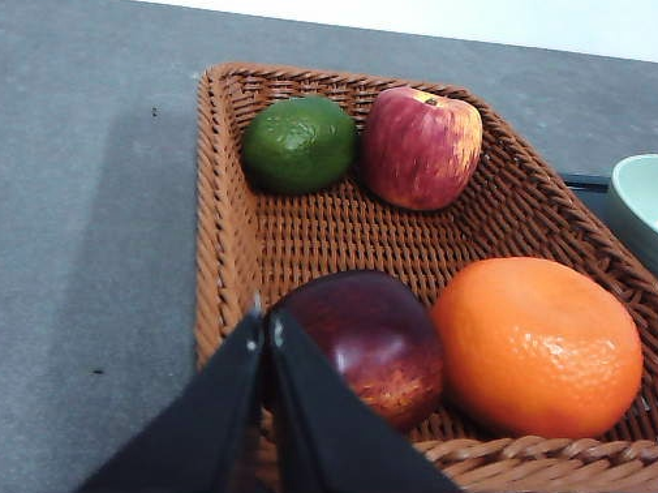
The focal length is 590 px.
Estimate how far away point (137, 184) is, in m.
0.375
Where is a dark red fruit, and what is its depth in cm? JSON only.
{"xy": [365, 344], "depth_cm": 19.5}
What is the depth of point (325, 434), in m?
0.080
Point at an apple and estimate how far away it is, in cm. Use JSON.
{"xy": [420, 146], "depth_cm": 33.4}
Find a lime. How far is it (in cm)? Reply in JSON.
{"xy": [299, 144], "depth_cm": 33.6}
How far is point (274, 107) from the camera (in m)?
0.350
